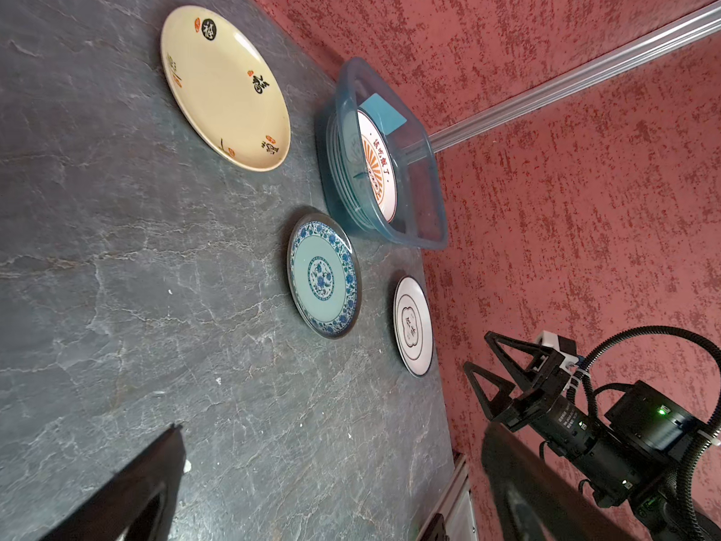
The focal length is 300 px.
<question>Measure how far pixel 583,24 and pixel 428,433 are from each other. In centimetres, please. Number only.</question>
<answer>73.7</answer>
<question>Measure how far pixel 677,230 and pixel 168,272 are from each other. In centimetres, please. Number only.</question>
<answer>81.7</answer>
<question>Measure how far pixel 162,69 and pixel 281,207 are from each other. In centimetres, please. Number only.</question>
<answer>16.2</answer>
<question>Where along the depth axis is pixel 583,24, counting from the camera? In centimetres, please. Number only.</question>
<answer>55.8</answer>
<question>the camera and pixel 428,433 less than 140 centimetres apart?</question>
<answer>Yep</answer>
